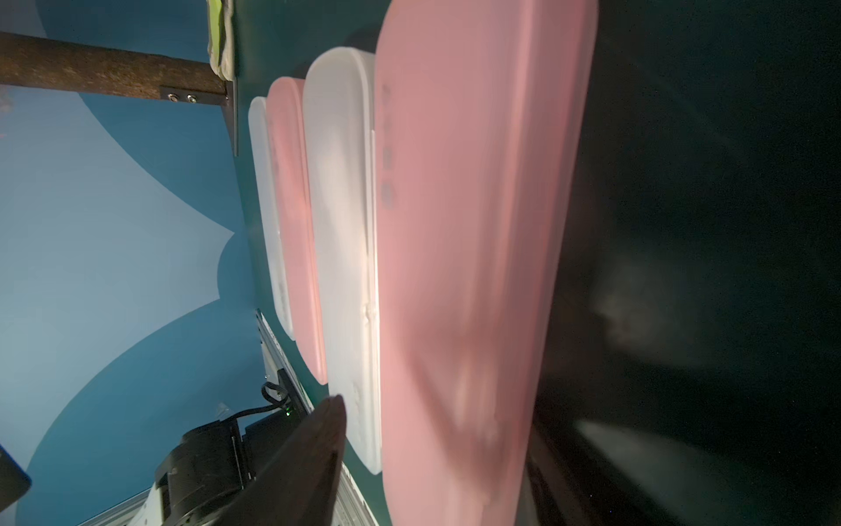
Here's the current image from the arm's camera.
### fingers -> the white case at (x=264, y=170): lateral, vertical, depth?
left by 14.4 centimeters, up by 2.7 centimeters, forward by 20.3 centimeters

### Where's the pink case at (x=284, y=115) relative to the claw, left or right?
left

### Compute the up-down displacement of the pink case at (x=284, y=115) from the gripper's pointing axis in the tool frame.
up by 7.3 centimeters

